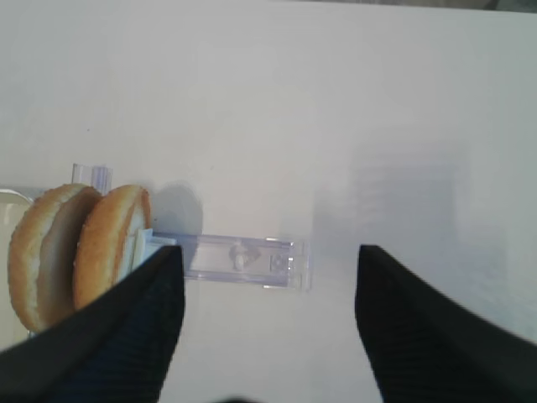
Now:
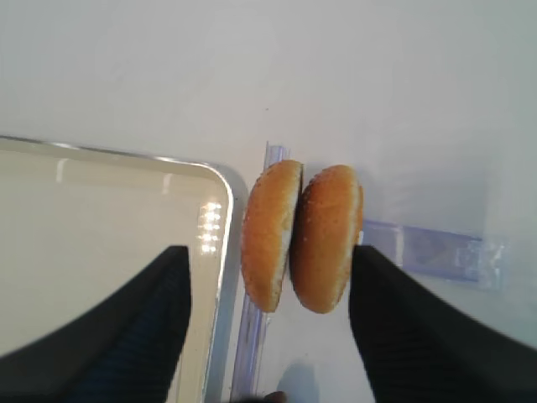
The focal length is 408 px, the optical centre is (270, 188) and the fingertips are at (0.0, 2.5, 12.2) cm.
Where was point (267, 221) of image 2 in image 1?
[15, 250]
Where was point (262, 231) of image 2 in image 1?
[12, 260]
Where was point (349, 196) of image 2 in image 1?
[112, 218]
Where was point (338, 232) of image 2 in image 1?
[96, 255]
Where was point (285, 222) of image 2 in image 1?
[32, 249]
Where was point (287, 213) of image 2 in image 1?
[35, 240]
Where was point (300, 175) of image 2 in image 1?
[74, 198]
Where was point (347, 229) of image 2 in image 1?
[106, 251]
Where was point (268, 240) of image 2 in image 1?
[16, 269]
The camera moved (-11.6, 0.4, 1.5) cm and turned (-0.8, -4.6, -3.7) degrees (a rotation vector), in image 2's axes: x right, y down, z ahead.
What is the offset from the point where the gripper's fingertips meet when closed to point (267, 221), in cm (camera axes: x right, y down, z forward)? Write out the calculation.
Same point in image 1: (15, 250)
Lens distortion: small
Without the rotation = (15, 250) rotated by (0.8, 4.6, 3.7) degrees = (56, 227)
Shift in x = 56 - 267 = -211 px
Pixels from centre = 56 - 270 = -214 px
Depth = (focal length · move right - pixels from centre · move ahead) / shift = (408 · (-11.6) - (-214) · 1.5) / (-211) = (-4732.8 - (-321)) / (-211) = -4411.8 / (-211) = 20.9 cm
Right of the camera = (x - centre x) · depth / focal length = (267 - 270) · 20.9 / 408 = -0.2 cm
Down from the camera = (y - centre y) · depth / focal length = (221 - 188) · 20.9 / 408 = 1.7 cm
From the fingertips = (right, down, depth) - fingertips = (-0.2, 1.7, 20.9) - (0.0, 2.5, 12.2) = (-0.2, -0.8, 8.7) cm
Is that point where the fingertips would close? no
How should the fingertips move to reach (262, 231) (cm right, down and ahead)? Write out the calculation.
Same point in image 1: (12, 260)
Lens distortion: small
Without the rotation = (12, 260) rotated by (0.8, 4.6, 3.7) degrees = (53, 236)
Shift in x = 53 - 262 = -209 px
Pixels from centre = 53 - 270 = -217 px
Depth = (focal length · move right - pixels from centre · move ahead) / shift = (408 · (-11.6) - (-217) · 1.5) / (-209) = (-4732.8 - (-325.5)) / (-209) = -4407.3 / (-209) = 21.1 cm
Right of the camera = (x - centre x) · depth / focal length = (262 - 270) · 21.1 / 408 = -0.4 cm
Down from the camera = (y - centre y) · depth / focal length = (231 - 188) · 21.1 / 408 = 2.2 cm
From the fingertips = (right, down, depth) - fingertips = (-0.4, 2.2, 21.1) - (0.0, 2.5, 12.2) = (-0.4, -0.3, 8.9) cm
Is that point where the fingertips would close? no
